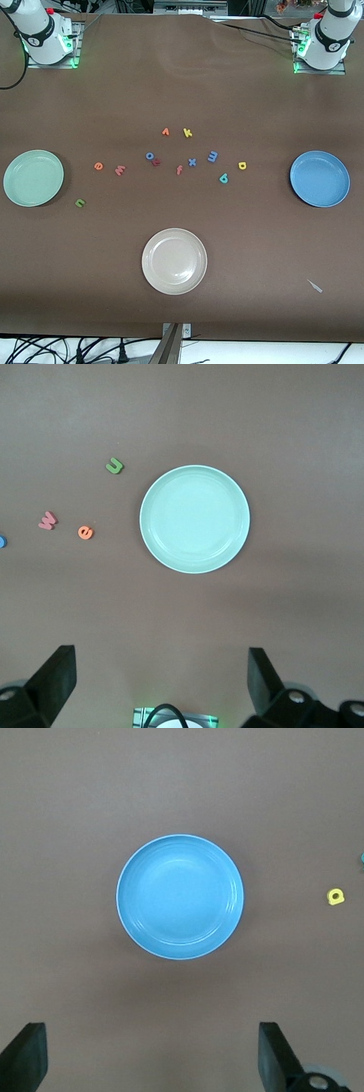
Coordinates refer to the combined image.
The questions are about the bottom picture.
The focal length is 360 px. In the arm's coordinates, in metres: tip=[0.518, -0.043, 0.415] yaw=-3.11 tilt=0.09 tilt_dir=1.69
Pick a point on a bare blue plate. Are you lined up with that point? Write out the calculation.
Bare blue plate: at (180, 897)
Spot straight below the gripper: (167, 887)
Error right in the image: about 0.020 m
Error up in the image: about -0.017 m
Image right, in the arm's axes = (cos(yaw), sin(yaw)) = (cos(-3.11), sin(-3.11)) = (-1.000, -0.032)
Image up, in the arm's axes = (-sin(yaw), cos(yaw)) = (0.032, -1.000)
Move = error right * image right + error up * image up = 0.020 * (-1.000, -0.032) + (-0.017) * (0.032, -1.000) = (-0.021, 0.016) m
Goal = tip + move = (0.518, -0.043) + (-0.021, 0.016) = (0.497, -0.027) m
Distance to move = sqrt((-0.021)^2 + 0.016^2) = 0.026 m
Lined up (within 0.02 m)? 0.026 >= 0.02, so no
